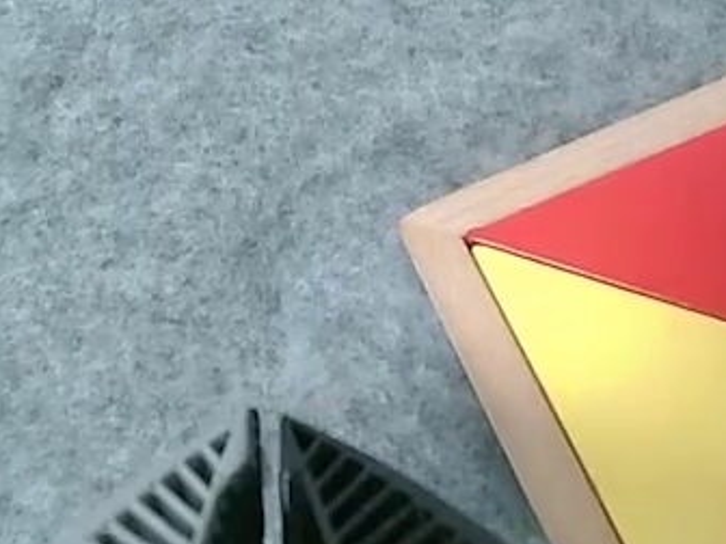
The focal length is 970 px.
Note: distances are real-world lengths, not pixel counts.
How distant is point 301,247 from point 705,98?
3.60 inches

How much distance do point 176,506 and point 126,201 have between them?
12.6cm

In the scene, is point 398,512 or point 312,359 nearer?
point 398,512

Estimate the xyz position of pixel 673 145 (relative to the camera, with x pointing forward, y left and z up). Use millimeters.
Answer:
(203, -65, 26)

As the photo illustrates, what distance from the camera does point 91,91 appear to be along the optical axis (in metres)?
0.23

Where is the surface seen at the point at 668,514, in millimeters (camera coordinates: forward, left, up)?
(173, -55, -43)

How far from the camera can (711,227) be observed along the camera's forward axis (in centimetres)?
19.4

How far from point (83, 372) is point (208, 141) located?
0.06m

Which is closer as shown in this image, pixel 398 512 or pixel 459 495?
pixel 398 512

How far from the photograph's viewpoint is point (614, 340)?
0.19 meters

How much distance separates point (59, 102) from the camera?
9.18 inches

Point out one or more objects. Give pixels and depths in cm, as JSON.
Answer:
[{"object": "red triangle", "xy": [724, 221], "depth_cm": 19.4}, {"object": "yellow triangle", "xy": [668, 450], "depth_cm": 17.8}, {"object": "tray", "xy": [660, 139], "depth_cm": 20.4}]

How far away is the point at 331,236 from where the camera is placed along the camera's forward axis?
0.21 metres

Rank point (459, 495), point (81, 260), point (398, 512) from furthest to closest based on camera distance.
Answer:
point (81, 260)
point (459, 495)
point (398, 512)

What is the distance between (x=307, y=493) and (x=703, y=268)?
0.11 metres

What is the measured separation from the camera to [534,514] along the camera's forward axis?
17.9 cm

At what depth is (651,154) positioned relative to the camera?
0.20m

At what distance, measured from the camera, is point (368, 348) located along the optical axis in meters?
0.20
